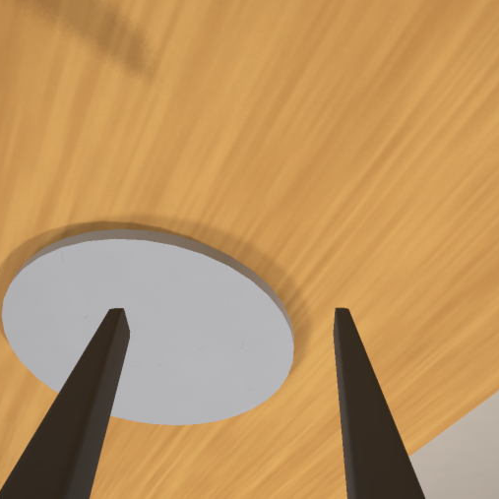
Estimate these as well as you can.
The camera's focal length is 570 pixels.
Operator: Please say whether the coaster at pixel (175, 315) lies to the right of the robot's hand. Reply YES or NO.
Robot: NO
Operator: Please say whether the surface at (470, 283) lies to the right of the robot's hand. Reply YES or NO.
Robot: YES
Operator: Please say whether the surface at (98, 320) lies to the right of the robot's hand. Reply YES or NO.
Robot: NO
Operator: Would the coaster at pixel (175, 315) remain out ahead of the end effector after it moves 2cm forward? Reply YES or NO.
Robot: YES
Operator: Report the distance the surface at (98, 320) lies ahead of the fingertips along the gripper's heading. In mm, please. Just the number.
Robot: 42
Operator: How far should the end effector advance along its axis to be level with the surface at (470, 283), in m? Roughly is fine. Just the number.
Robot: 0.04
